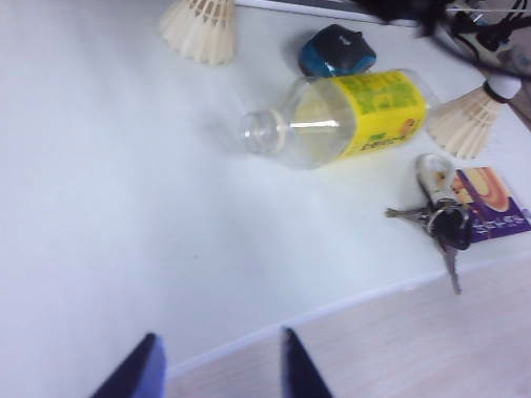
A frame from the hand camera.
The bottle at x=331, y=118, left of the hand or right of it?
right
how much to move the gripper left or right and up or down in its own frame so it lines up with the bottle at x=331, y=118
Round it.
right by 5 cm, then down by 6 cm
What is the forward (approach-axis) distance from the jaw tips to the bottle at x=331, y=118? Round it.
24 cm
